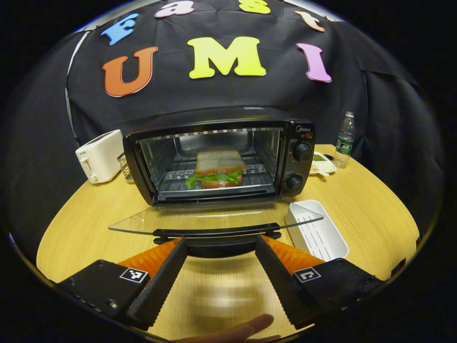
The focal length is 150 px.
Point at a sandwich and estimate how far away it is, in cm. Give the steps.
Position in the image: (219, 166)
Opposite edges: (195, 168), (245, 165)
Size in pixels = sqrt((245 - 195)**2 + (168 - 165)**2) = 50 px
Real size ~ 9.3 cm
Depth = focal length * real size / size in pixels = 150 * 9.3 / 50 = 27.9 cm
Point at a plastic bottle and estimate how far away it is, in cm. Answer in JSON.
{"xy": [344, 143], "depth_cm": 34.4}
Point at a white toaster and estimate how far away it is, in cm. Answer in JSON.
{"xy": [99, 153], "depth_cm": 35.5}
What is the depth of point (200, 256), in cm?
13.1
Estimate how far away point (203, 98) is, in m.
0.551
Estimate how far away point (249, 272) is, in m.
0.178
